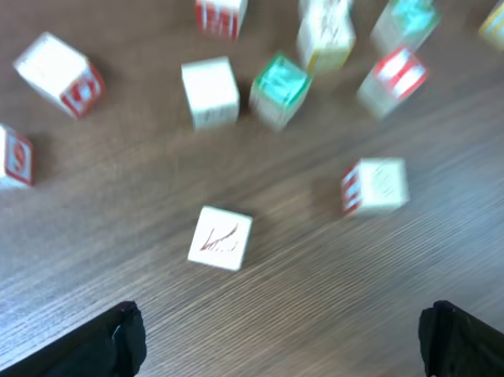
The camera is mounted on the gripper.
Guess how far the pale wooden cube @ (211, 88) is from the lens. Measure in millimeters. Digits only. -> 224
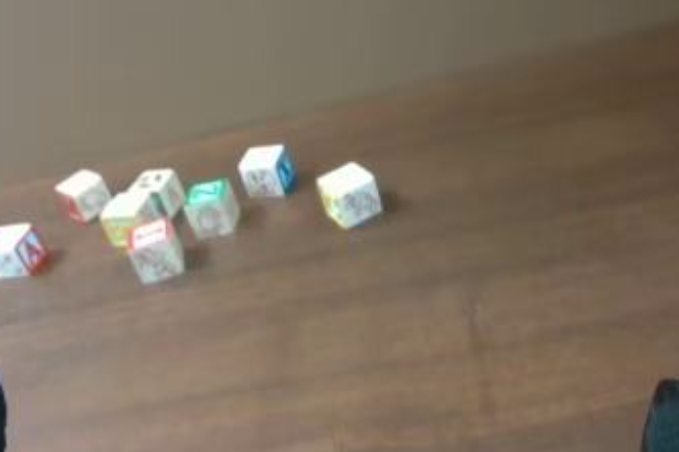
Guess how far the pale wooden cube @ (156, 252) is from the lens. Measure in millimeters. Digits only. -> 450
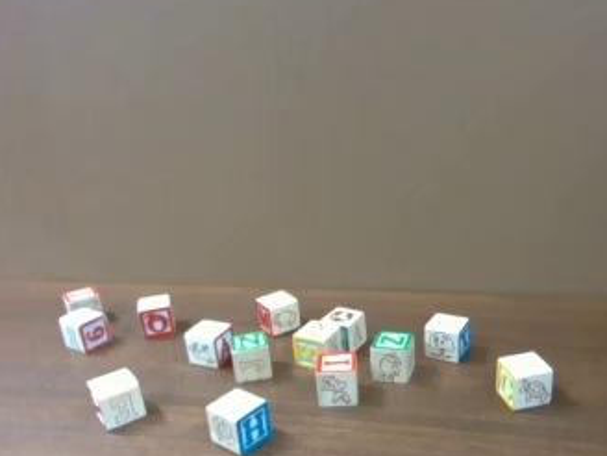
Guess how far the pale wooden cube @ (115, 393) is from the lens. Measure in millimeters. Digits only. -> 436
